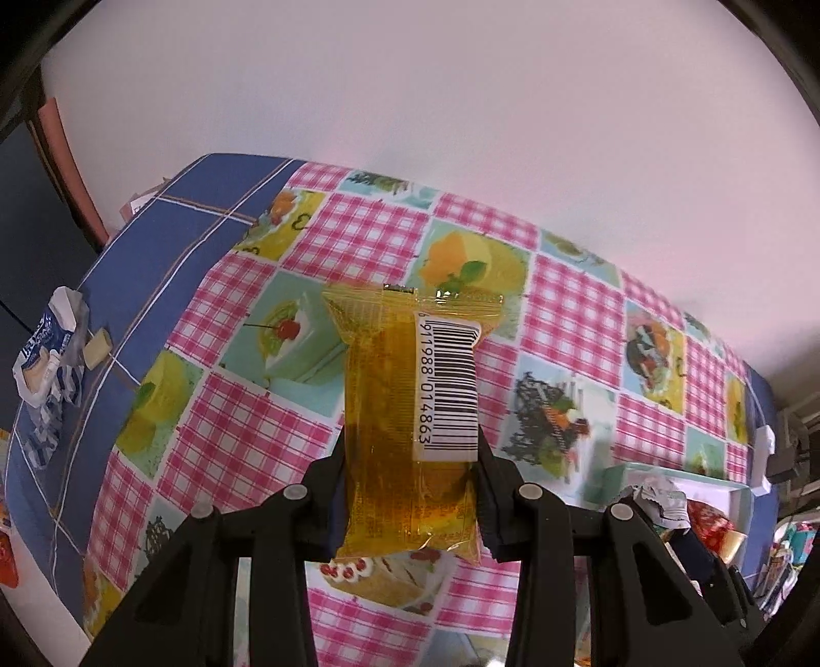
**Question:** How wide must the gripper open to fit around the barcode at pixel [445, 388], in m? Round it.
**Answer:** The barcode at pixel [445, 388]: about 0.02 metres.

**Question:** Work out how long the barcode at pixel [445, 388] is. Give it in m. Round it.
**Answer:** Roughly 0.04 metres.

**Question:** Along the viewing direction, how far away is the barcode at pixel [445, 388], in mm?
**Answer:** Roughly 92 millimetres.

